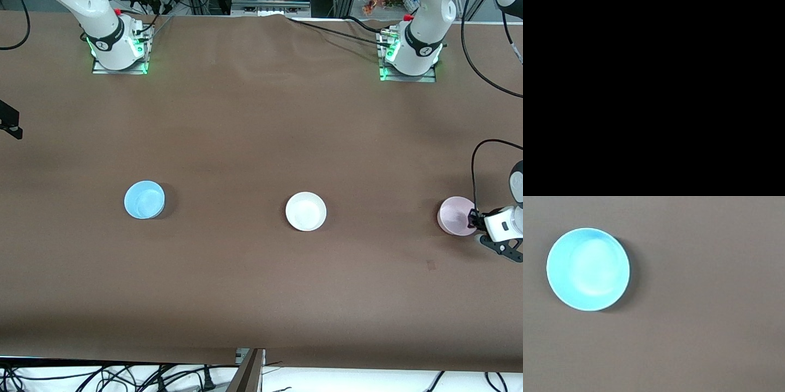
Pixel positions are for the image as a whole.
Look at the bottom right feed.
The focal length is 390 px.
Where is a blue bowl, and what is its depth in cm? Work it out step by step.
Location: (589, 268)
Edges: (546, 269), (630, 269)
Size in the image = 630 - 546 = 84 px
Real size: about 12.2 cm
Distance from the camera = focal length * real size / size in the image = 390 * 12.2 / 84 = 56.6 cm
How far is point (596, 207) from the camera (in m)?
0.586
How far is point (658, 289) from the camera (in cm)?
60.0
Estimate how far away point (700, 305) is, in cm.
60.1
